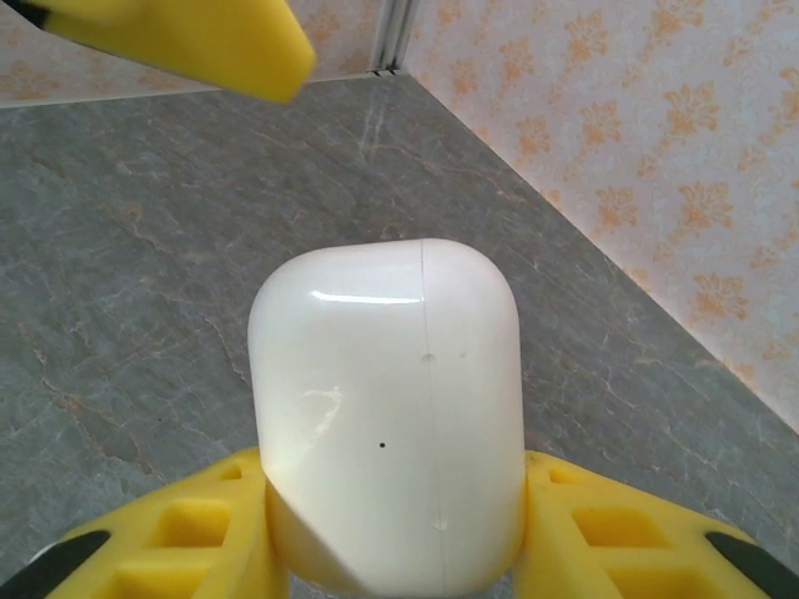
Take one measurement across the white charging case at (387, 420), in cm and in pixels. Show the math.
Physical span ~ 4.2 cm
Endpoints: (257, 428), (521, 412)
Span in the image = sqrt((521 - 257)**2 + (428 - 412)**2) = 264 px
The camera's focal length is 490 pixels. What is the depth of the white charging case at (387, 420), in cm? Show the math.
Depth = focal length * physical span / span in the image = 490 * 4.2 / 264 = 7.8 cm
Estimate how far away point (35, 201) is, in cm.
39.7
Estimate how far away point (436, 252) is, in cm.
7.7
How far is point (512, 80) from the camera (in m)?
0.617
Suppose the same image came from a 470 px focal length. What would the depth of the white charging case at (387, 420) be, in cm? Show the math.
Depth = focal length * physical span / span in the image = 470 * 4.2 / 264 = 7.5 cm
